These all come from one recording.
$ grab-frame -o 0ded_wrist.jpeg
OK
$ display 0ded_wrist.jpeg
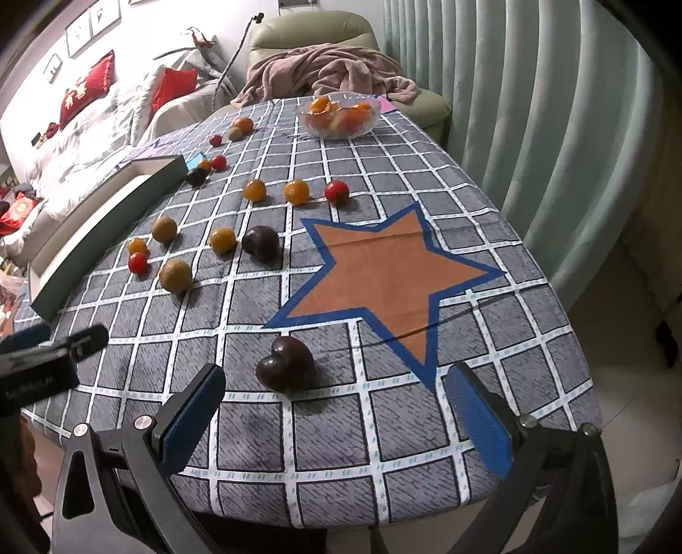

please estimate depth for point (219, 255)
~7.7 in

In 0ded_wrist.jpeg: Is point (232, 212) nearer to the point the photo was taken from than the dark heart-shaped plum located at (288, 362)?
no

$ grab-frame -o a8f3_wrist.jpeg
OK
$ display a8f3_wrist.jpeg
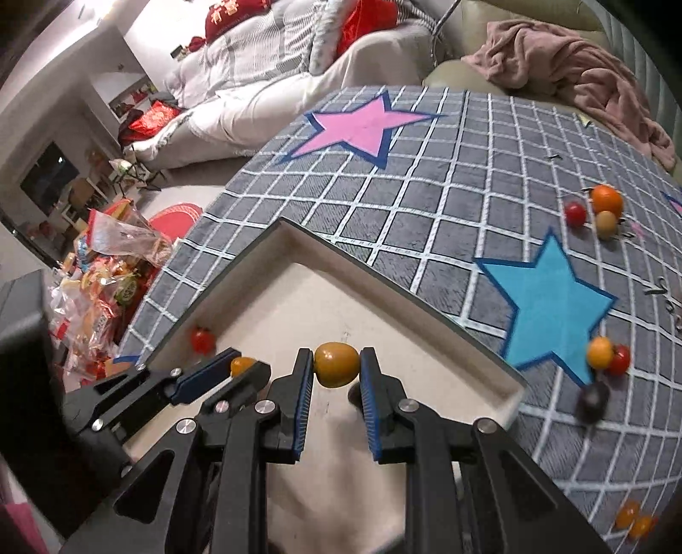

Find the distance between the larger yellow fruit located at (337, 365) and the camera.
~4.4 in

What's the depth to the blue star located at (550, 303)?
~5.4 in

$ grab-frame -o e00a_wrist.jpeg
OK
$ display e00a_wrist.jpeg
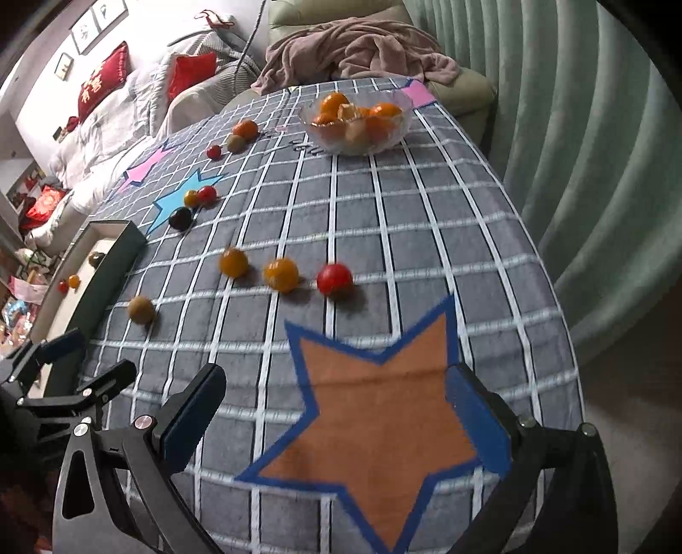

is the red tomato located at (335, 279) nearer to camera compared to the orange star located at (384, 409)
no

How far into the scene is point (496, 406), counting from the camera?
~2.8 in

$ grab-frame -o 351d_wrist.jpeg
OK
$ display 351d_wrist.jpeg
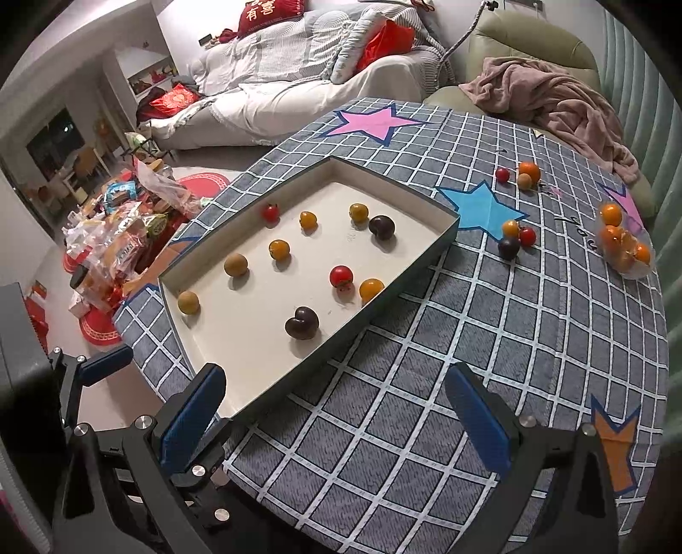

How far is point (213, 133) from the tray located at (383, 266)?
~73.8 in

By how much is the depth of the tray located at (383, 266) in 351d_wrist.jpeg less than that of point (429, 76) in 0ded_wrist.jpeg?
23.0 in

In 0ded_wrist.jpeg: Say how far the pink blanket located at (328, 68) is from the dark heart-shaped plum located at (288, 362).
~41.9 in

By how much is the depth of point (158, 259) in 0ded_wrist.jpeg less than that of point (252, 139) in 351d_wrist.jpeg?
44.9 in

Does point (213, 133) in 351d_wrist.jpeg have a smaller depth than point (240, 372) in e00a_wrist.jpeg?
no

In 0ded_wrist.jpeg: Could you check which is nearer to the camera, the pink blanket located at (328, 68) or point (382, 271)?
point (382, 271)

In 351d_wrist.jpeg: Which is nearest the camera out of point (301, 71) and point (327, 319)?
point (327, 319)

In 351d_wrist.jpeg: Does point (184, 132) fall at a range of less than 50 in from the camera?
no

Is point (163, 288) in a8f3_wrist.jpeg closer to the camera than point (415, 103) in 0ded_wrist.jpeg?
yes

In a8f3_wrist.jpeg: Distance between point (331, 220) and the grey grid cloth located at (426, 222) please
~3.4 in

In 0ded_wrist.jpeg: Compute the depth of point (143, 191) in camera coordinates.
~10.0 in

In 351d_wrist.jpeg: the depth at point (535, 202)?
~11.0 in

